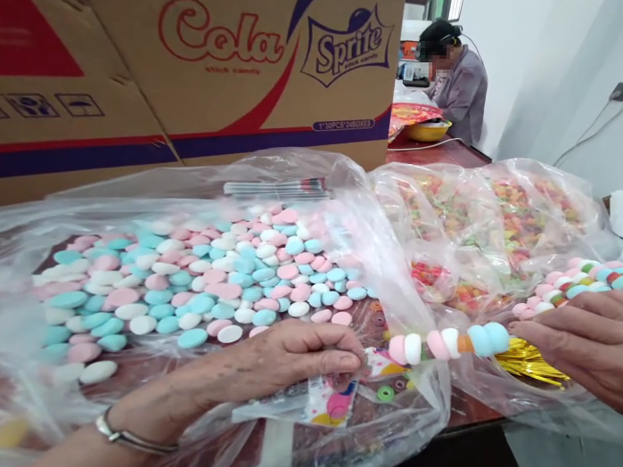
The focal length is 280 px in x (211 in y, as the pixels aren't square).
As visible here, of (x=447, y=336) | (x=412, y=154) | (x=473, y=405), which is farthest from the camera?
(x=412, y=154)

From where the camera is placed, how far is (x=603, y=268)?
0.261 meters

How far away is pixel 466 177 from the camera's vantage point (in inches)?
19.52

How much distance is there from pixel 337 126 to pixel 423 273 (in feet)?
1.407

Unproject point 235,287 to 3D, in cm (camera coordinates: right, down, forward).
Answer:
(-8.5, 8.9, 39.2)

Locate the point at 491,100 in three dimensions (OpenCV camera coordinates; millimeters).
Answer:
(1269, -1297, 1779)

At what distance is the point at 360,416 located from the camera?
262mm

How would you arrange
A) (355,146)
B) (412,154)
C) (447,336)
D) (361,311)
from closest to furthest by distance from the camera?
1. (447,336)
2. (361,311)
3. (355,146)
4. (412,154)

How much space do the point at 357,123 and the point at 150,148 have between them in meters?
0.349

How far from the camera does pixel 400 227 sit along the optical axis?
43.4 centimetres

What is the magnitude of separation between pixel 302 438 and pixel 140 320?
0.248 meters

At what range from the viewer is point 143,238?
454 millimetres

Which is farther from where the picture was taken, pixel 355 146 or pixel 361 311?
pixel 355 146

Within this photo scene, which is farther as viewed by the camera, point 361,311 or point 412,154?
point 412,154

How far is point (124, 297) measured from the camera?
40.8 centimetres

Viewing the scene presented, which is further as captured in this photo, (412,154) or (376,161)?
(412,154)

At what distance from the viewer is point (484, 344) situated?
16.8cm

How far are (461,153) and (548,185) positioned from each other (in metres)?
0.525

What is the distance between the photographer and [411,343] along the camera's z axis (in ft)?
0.655

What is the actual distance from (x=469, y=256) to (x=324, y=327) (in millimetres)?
257

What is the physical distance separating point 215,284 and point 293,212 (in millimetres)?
160

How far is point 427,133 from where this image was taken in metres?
0.966

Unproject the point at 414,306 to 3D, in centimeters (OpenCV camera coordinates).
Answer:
(11.3, 11.0, 29.4)
